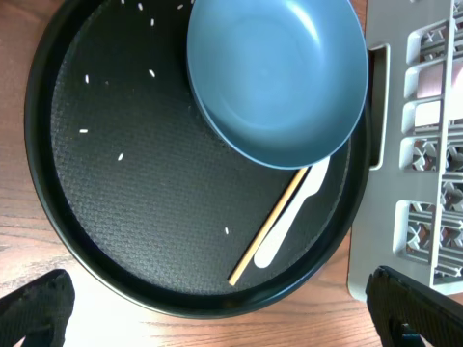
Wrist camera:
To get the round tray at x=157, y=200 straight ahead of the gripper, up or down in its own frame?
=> down
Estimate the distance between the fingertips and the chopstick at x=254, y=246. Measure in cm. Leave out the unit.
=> 24
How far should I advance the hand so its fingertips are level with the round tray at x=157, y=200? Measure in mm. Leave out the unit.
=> 179
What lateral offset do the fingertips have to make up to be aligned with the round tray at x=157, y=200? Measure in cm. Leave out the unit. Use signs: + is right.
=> -6
